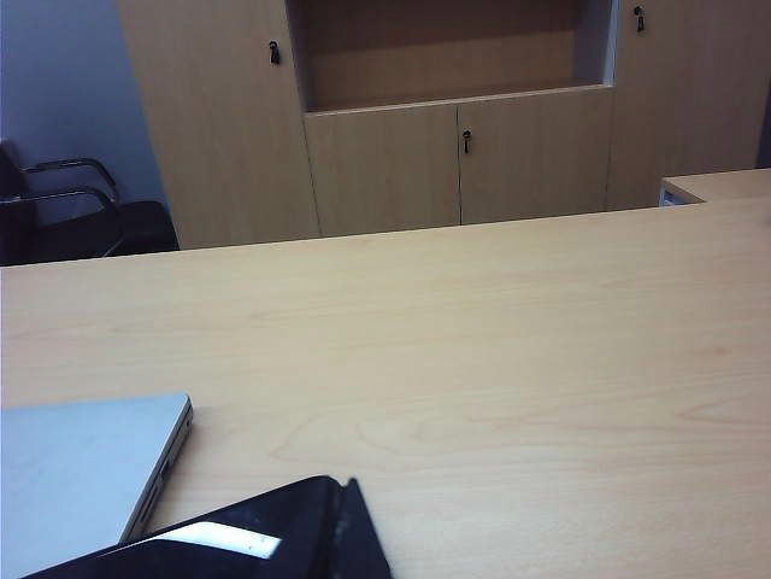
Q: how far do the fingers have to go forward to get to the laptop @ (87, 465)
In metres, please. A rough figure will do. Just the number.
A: 0.16
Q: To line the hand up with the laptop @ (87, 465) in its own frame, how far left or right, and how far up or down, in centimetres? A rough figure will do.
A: left: 18 / down: 18
